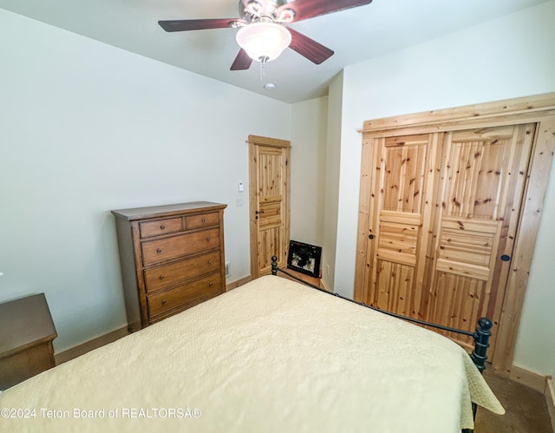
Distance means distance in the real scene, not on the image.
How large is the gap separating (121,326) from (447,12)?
3845mm

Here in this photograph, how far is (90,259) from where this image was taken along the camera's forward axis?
212 cm

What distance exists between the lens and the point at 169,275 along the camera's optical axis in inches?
84.5

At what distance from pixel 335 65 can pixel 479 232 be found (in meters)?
2.09

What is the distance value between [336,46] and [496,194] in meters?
1.84

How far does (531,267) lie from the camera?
5.83ft

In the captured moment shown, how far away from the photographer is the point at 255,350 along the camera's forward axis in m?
1.17

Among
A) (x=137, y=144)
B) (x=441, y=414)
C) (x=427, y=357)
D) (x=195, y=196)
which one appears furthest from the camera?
(x=195, y=196)

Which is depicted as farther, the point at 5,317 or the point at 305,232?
the point at 305,232

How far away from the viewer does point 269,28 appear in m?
1.16

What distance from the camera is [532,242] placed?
1.76m

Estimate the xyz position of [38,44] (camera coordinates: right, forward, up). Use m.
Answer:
(-1.79, 1.74, 1.29)

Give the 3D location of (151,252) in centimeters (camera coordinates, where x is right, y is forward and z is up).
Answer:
(-109, 201, -31)

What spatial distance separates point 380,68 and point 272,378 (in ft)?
8.87

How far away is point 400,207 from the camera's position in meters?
2.37

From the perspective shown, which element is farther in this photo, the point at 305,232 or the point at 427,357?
the point at 305,232

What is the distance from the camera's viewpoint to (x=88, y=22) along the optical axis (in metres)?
1.74

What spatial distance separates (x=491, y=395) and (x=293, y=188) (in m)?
3.21

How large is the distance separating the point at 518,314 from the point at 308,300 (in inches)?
68.3

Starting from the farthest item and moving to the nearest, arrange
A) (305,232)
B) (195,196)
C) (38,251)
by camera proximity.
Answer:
(305,232) → (195,196) → (38,251)

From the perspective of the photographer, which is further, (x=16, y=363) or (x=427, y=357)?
(x=16, y=363)

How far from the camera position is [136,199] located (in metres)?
2.33

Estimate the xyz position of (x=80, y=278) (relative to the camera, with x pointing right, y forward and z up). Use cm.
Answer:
(-176, 208, -55)
